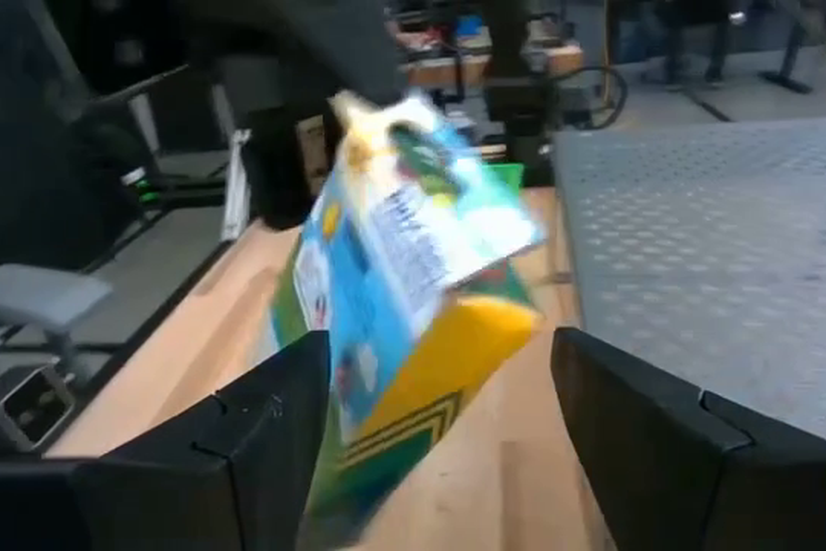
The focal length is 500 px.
In the end effector's own frame, reaching the green-and-yellow cardboard crayon box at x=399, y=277 takes a move of 1.2 centimeters left, 2.3 centimeters up and 0.8 centimeters back.
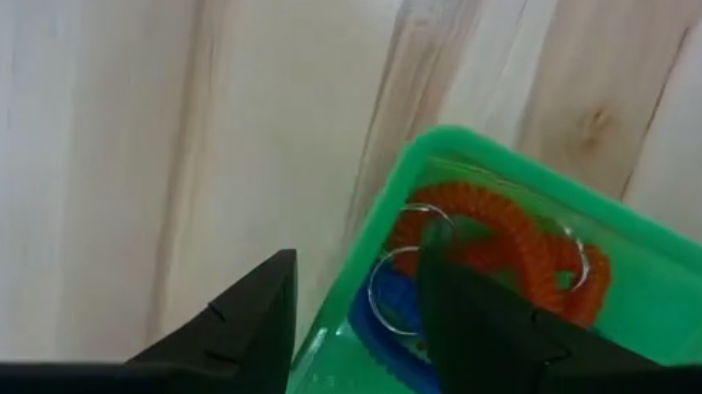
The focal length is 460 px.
In the end effector's own frame, reaching the green basket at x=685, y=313 takes a move of 10.9 centimeters right, 3.4 centimeters down and 2.8 centimeters forward.
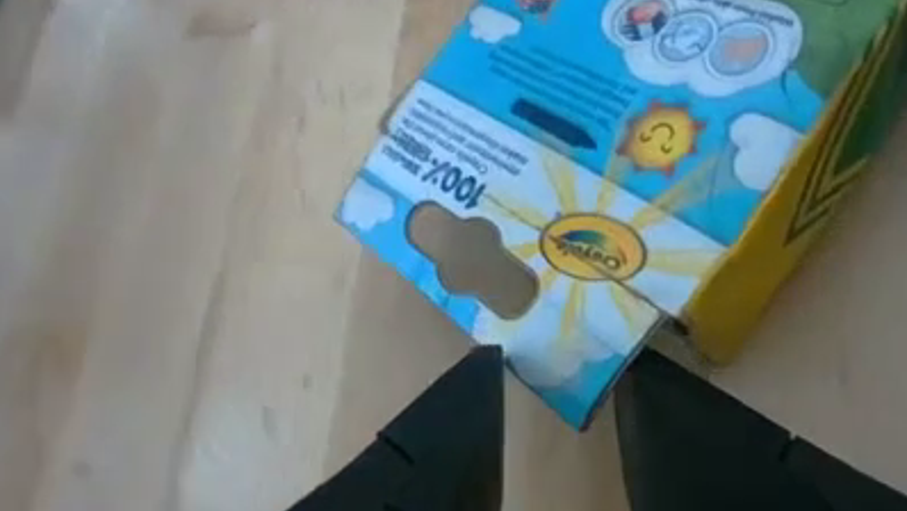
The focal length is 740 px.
In the end effector's own frame, reaching the green-and-yellow cardboard crayon box at x=673, y=78 takes a move of 1.7 centimeters right, 4.1 centimeters up and 1.5 centimeters forward.
